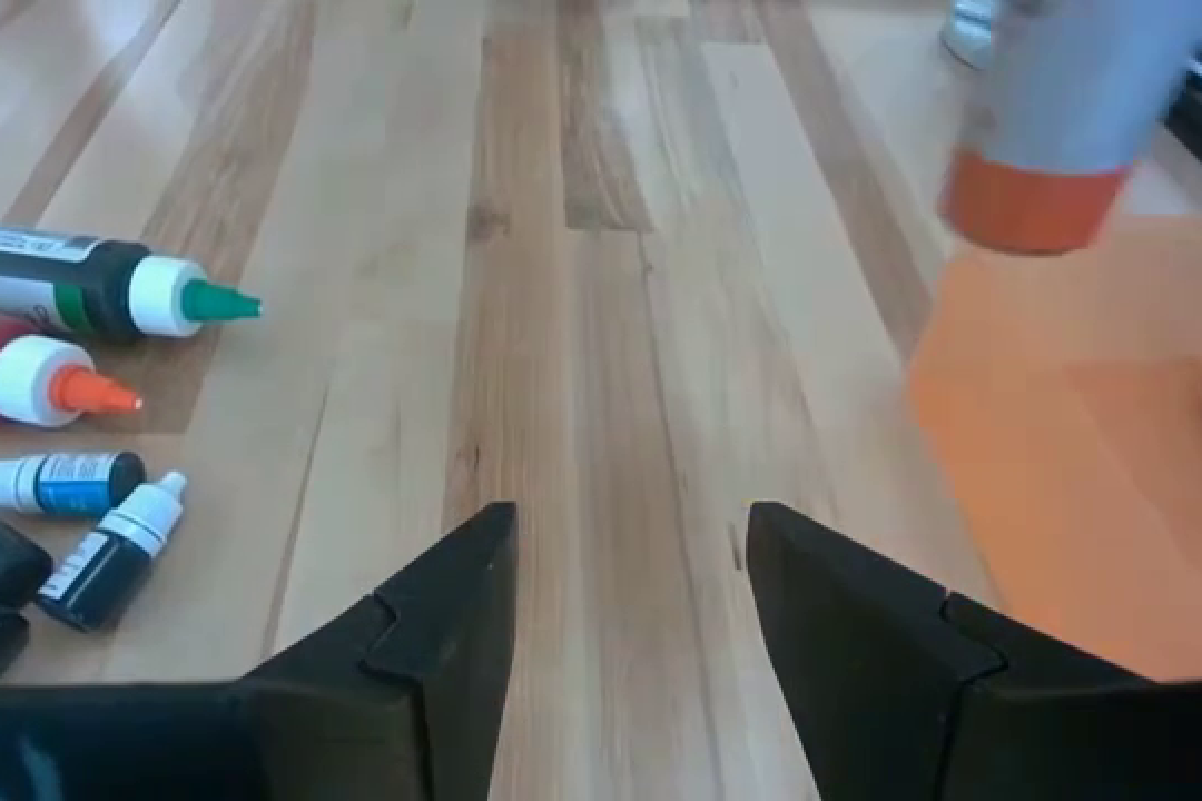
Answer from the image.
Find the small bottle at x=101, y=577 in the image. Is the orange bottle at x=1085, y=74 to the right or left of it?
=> Right.
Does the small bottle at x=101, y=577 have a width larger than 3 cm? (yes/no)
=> No.
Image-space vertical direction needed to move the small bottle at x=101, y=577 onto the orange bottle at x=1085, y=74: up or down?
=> Up.
